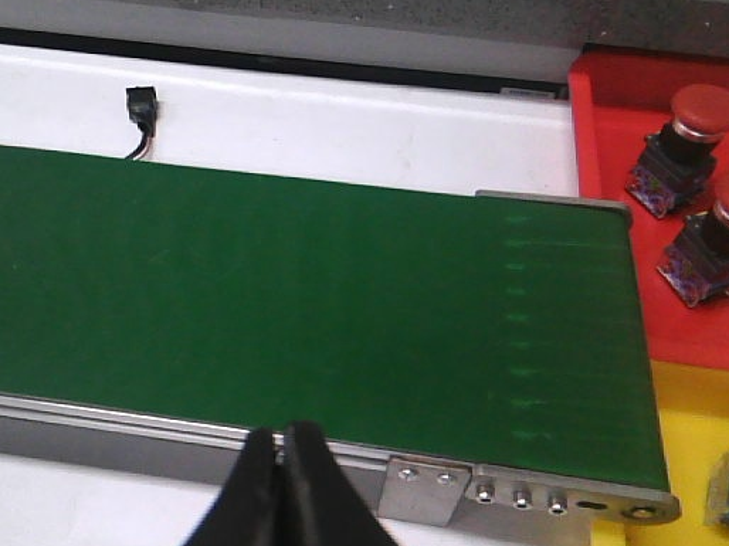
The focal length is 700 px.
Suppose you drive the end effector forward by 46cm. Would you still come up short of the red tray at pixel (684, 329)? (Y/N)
N
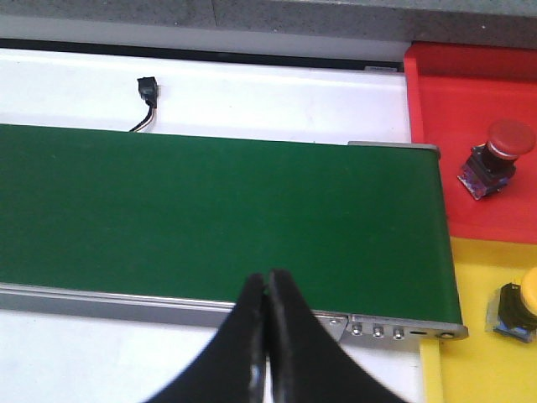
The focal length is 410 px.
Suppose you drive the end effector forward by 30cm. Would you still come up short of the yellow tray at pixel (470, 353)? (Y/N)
N
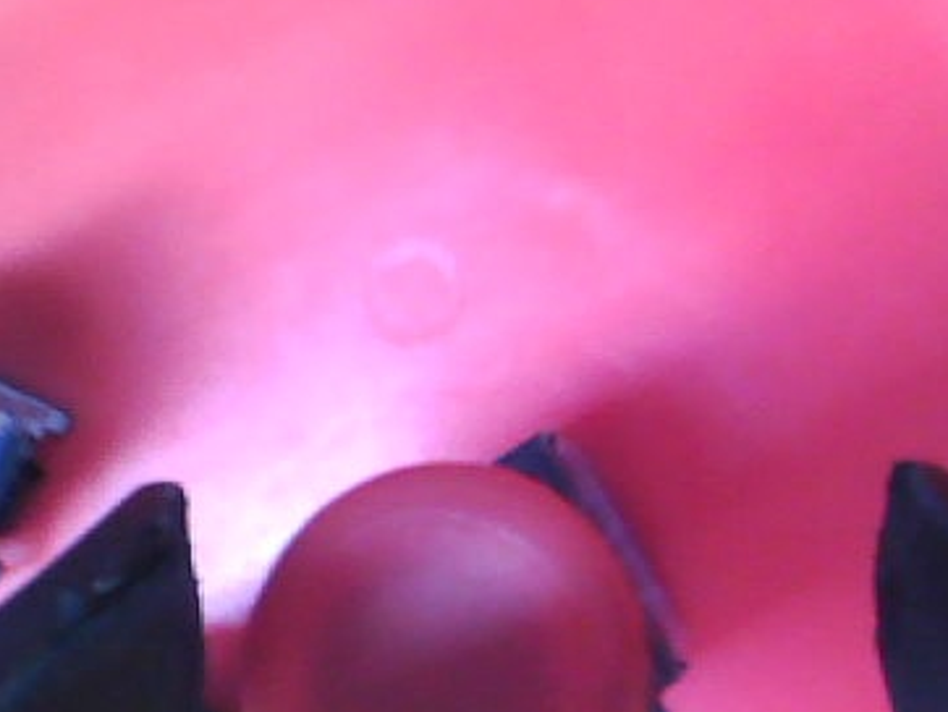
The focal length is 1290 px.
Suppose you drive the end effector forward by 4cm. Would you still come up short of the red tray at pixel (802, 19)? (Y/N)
Y
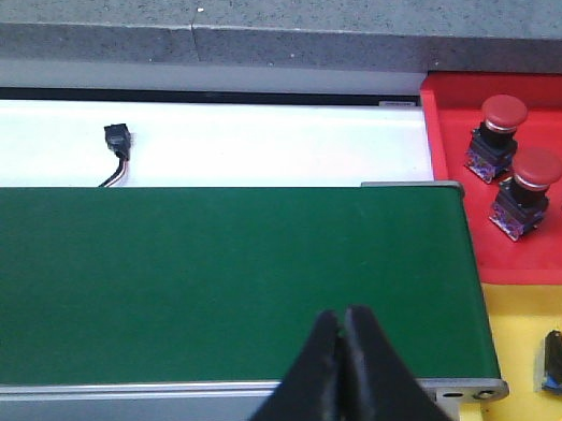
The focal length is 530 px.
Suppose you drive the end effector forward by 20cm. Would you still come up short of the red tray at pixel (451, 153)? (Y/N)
Y
